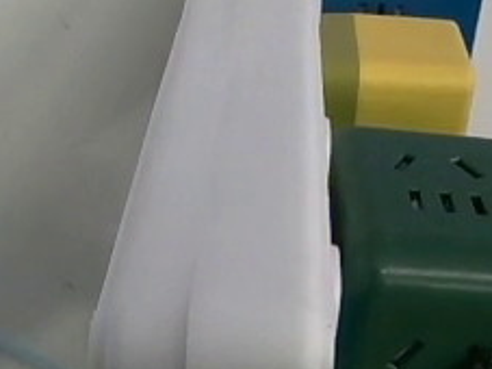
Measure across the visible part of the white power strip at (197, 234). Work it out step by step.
Actual size ≈ 3.0 cm
Endpoints: (120, 227), (333, 248)
Size in the image = √((333 − 120)² + (248 − 227)²) = 214 px
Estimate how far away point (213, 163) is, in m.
0.130
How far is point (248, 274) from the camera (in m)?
0.111
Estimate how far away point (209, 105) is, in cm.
14.4
